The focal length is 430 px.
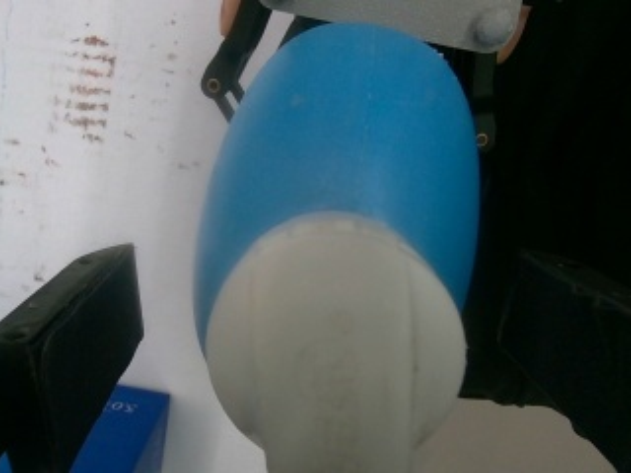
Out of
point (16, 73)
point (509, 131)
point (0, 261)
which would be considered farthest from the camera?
point (509, 131)

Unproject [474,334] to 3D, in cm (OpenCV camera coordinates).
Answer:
(14.6, 9.1, 41.1)

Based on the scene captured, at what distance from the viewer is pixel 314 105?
0.093 meters

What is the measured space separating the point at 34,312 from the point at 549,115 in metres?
0.393

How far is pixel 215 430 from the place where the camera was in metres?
0.343

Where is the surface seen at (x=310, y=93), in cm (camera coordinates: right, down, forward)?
(-0.1, -3.2, 9.4)

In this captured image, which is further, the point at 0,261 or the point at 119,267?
the point at 0,261

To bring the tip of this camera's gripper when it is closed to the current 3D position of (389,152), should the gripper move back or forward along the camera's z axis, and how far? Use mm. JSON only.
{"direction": "back", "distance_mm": 24}

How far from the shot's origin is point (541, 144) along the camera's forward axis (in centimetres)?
36.8

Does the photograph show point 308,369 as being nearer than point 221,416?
Yes

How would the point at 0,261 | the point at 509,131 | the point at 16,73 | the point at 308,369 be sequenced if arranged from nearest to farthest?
the point at 308,369
the point at 16,73
the point at 0,261
the point at 509,131

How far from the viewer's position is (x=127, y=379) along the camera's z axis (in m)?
0.329

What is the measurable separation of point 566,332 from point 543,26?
36.2 centimetres

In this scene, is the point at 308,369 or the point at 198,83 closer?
the point at 308,369

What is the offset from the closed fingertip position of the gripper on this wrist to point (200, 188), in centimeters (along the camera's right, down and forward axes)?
(-8.5, -4.2, 19.5)

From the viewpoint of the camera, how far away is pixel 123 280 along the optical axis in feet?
0.279

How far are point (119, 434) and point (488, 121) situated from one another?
28.8cm

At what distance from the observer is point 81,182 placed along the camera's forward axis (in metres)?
0.301

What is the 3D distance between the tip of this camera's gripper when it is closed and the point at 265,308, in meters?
0.043

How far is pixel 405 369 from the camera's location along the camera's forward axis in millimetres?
70

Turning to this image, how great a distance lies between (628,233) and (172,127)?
1.128 feet

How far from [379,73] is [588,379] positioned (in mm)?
71

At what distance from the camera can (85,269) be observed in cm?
8.0

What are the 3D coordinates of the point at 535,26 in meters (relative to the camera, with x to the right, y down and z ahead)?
(0.177, -0.170, 0.362)

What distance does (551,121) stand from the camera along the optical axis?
361mm

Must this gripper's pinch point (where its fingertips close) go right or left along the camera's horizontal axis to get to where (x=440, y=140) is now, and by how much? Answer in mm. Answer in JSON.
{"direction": "right", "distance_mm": 28}

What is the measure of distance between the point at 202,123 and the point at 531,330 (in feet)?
0.868
